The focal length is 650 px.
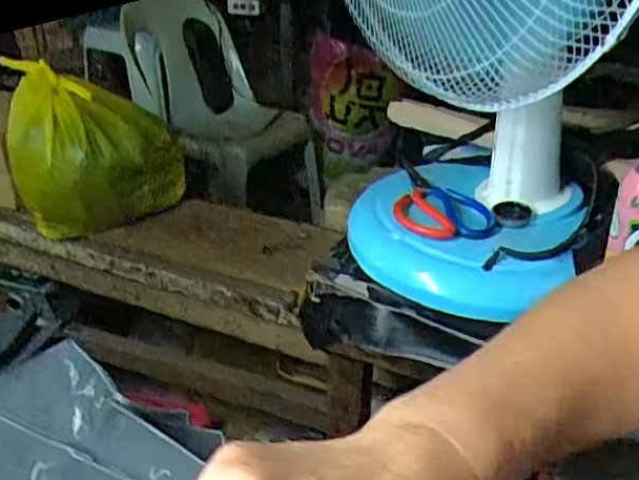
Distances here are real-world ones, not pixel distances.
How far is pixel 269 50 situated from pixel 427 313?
1.813 meters

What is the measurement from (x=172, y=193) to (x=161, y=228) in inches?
3.35

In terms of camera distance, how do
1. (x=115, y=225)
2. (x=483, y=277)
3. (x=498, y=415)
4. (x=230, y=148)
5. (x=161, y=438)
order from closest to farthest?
(x=498, y=415) < (x=161, y=438) < (x=483, y=277) < (x=115, y=225) < (x=230, y=148)

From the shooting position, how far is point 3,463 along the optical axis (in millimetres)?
321

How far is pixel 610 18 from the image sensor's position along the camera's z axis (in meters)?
0.439

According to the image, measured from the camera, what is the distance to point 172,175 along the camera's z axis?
4.084 ft

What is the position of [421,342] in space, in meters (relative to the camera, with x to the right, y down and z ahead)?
(0.101, 0.102, 0.644)

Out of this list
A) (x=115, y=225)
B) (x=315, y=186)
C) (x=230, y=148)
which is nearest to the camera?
(x=115, y=225)

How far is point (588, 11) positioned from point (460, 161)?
1.395 ft

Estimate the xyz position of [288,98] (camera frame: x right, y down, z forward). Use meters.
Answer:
(-0.115, -0.527, 2.422)

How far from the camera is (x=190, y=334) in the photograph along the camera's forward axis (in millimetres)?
1289

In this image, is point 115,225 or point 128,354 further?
point 128,354

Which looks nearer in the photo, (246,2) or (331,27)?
(331,27)

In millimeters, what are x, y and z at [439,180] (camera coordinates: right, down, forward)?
(164, -82, 887)

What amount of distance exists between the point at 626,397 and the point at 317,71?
1.982 m

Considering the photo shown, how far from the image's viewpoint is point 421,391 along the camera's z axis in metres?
0.265

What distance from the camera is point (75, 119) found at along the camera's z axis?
1096mm

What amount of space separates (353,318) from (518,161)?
0.868ft

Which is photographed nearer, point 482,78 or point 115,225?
point 482,78

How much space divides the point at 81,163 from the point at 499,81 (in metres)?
0.799

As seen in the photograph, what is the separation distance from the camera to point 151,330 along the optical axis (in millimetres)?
1333

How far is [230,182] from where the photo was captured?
74.76 inches

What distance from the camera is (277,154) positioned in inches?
81.47
